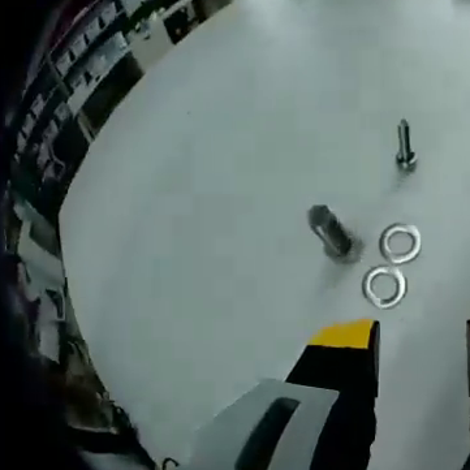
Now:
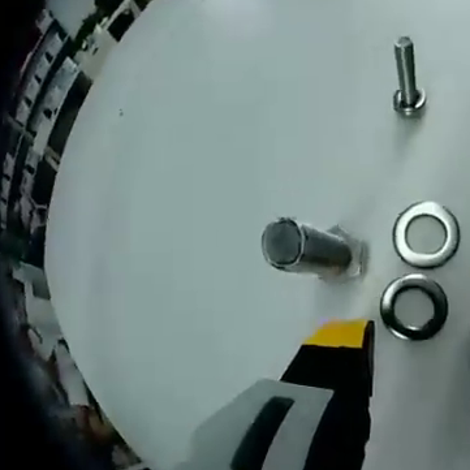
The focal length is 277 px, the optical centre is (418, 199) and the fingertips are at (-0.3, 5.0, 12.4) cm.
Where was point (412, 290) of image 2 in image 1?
[385, 275]
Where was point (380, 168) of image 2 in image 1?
[377, 197]
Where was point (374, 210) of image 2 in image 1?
[369, 221]
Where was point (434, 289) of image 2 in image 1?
[399, 277]
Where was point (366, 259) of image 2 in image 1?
[359, 250]
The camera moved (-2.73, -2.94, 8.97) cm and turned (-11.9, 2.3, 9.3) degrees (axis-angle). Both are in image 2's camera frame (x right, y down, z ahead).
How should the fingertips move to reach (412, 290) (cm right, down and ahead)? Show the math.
Same point in image 1: (385, 275)
Lens distortion: small
With the camera's turn undone = (385, 275) rotated by (11.9, -2.3, -9.3) degrees = (383, 221)
Shift in y = 221 − 290 = -69 px
Pixels from centre = 221 − 199 = 22 px
Depth = (focal length × move down − pixels from centre × move ahead) / shift = (277 × (-2.94) − 22 × 8.97) / (-69) = (-814.38 − 197.34) / (-69) = -1011.72 / (-69) = 14.7 cm
Right of the camera ≈ -0.4 cm
Down from the camera ≈ 5.0 cm
From the fingertips = (right, down, depth) − fingertips = (-0.4, 5.0, 14.7) − (-0.3, 5.0, 12.4) = (-0.1, 0.0, 2.3) cm
Would the fingertips close on that exact spot? no
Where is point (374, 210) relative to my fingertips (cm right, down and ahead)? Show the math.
Same point in image 1: (369, 221)
Lens distortion: small
With the camera's turn undone = (369, 221) rotated by (11.9, -2.3, -9.3) degrees = (357, 172)
Shift in y = 172 − 210 = -38 px
Pixels from centre = 172 − 199 = -27 px
Depth = (focal length × move down − pixels from centre × move ahead) / shift = (277 × (-2.94) − (-27) × 8.97) / (-38) = (-814.38 − (-242.19)) / (-38) = -572.19 / (-38) = 15.1 cm
Right of the camera = (x − centre x) × depth / focal length = (374 − 418) × 15.1 / 277 = -2.4 cm
Down from the camera = (y − centre y) × depth / focal length = (210 − 199) × 15.1 / 277 = 0.6 cm
From the fingertips = (right, down, depth) − fingertips = (-2.4, 0.6, 15.1) − (-0.3, 5.0, 12.4) = (-2.1, -4.4, 2.7) cm
Would the fingertips close on that exact spot? no
